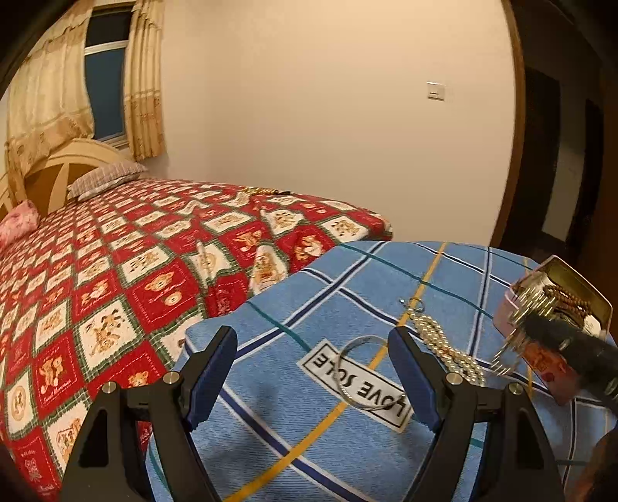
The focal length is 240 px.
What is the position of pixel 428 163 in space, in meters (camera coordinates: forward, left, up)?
(1.081, -0.626, 0.551)

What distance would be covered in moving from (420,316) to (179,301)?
0.867 ft

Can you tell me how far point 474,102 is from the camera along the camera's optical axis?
0.766 metres

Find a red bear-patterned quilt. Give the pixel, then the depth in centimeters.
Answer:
(116, 270), 27.9 centimeters

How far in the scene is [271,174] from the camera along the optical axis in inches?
64.99

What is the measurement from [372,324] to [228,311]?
0.493ft

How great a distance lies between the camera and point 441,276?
271mm

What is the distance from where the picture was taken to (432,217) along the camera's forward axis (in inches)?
47.95

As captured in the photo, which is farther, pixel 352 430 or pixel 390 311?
pixel 390 311

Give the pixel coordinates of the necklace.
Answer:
(444, 344)

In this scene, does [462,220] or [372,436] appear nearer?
[372,436]

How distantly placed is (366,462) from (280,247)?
0.291 meters

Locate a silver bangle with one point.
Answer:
[365, 373]

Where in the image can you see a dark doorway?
[560,155]

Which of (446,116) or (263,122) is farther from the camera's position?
(263,122)

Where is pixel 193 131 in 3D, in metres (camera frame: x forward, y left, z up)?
(1.810, 1.133, 1.298)

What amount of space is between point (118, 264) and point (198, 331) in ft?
0.867

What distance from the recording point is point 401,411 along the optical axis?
0.144 meters

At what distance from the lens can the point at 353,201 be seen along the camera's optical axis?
1433mm

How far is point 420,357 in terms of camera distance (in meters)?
0.085

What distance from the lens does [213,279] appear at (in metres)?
0.275
